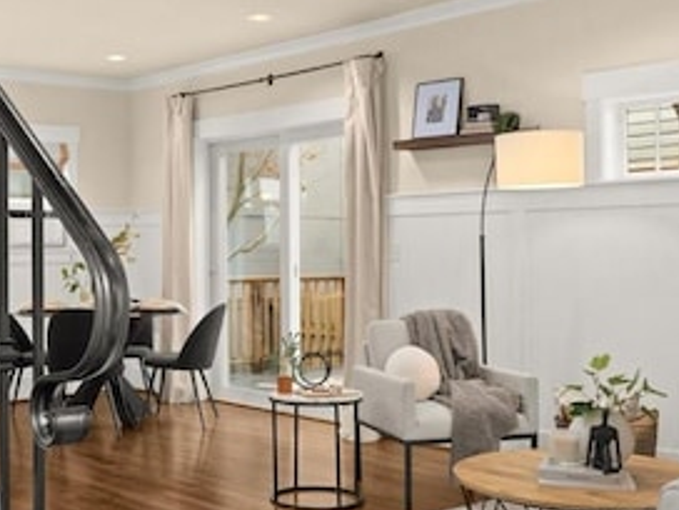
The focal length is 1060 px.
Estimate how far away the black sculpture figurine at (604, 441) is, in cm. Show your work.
Endpoints: (607, 408), (607, 474)
Physical size ≈ 20.1 cm
Size in pixels = 474 − 408 = 66 px
Depth = focal length × physical size / size in pixels = 1060 × 20.1 / 66 = 322.8 cm
